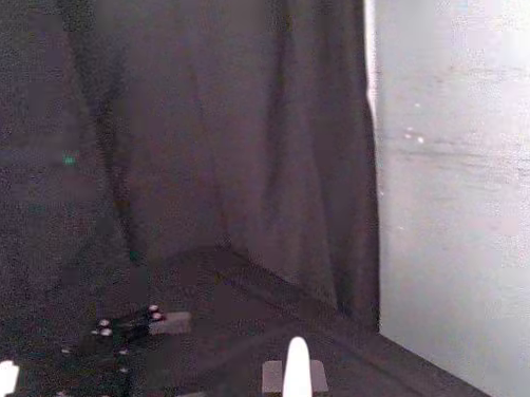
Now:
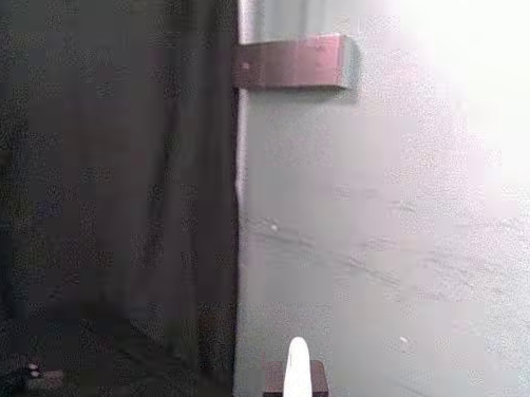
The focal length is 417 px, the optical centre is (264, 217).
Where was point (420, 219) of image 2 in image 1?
out of view
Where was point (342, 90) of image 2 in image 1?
out of view
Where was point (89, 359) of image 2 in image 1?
[217, 303]
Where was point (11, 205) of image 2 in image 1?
[121, 144]
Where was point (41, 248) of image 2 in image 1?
[158, 190]
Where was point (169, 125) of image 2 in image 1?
[278, 30]
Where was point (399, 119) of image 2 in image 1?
out of view
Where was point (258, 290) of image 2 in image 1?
[402, 222]
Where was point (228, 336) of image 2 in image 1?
[369, 277]
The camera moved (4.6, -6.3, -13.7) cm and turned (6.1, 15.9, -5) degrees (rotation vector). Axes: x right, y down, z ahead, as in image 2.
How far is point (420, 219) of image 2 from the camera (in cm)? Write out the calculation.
Match in image 1: out of view, so can't triangulate
Estimated depth: about 71.0 cm
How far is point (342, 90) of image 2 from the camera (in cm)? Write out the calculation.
Match in image 1: out of view, so can't triangulate
Estimated depth: about 77.3 cm
